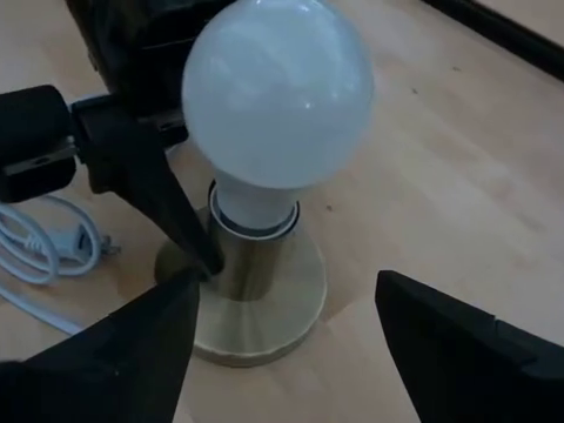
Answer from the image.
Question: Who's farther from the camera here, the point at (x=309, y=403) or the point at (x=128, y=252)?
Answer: The point at (x=128, y=252) is further.

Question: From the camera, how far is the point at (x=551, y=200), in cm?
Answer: I'd estimate 30.8 cm.

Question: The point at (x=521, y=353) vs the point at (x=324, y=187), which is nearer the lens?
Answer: The point at (x=521, y=353) is nearer the lens.

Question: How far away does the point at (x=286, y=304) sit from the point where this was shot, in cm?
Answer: 21.6 cm, roughly.

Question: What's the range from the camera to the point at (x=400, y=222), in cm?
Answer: The camera is 27.0 cm from the point at (x=400, y=222).

